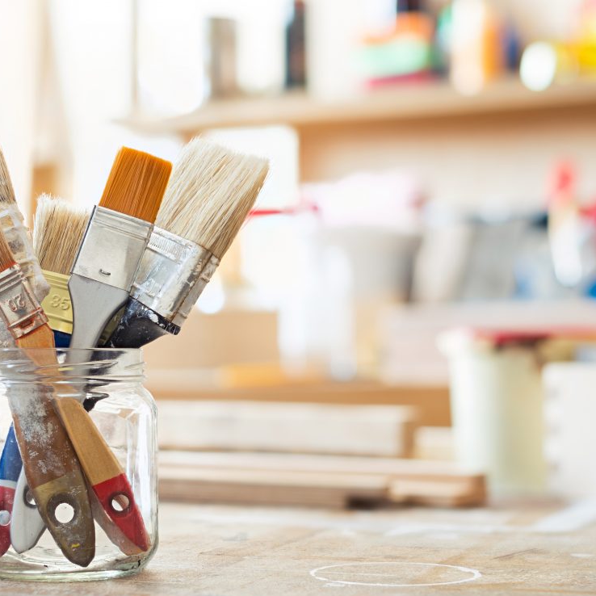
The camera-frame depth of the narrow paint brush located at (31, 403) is 34.3 inches.
